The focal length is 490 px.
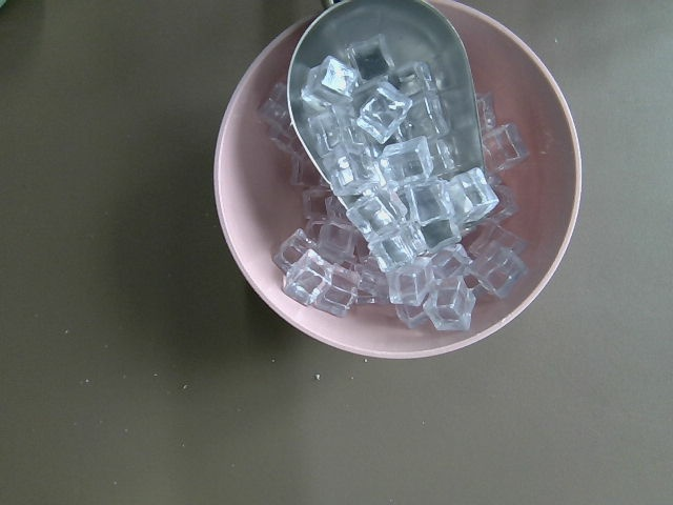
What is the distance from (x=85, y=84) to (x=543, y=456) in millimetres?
438

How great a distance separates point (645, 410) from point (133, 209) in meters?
0.407

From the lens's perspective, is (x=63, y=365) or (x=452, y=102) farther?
(x=63, y=365)

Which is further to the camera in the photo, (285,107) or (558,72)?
(558,72)

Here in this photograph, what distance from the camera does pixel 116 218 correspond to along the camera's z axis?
36.3 cm

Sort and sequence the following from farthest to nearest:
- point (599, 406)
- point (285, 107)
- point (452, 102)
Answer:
point (599, 406) > point (285, 107) > point (452, 102)

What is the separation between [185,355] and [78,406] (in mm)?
89

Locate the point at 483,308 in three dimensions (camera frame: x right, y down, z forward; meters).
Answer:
(0.084, 0.033, 0.282)

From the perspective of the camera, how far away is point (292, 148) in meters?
0.325

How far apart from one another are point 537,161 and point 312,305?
164 mm

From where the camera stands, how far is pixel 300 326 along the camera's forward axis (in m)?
0.264

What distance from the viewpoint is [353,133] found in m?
0.271

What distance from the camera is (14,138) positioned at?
365 mm

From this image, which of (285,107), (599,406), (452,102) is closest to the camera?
(452,102)

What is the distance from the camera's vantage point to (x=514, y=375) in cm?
35.8

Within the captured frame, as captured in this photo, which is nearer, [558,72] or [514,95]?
[514,95]

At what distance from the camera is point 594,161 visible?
0.361 metres

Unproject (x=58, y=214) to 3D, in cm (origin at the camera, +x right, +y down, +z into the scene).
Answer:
(-20.9, -2.8, 36.3)

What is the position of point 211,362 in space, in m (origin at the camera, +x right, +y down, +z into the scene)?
(-0.093, 0.083, 0.360)

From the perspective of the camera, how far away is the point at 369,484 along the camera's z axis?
35.7 cm

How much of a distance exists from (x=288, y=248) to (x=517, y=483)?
241mm

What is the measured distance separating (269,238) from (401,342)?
0.349ft

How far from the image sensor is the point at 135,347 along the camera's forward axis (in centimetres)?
36.1
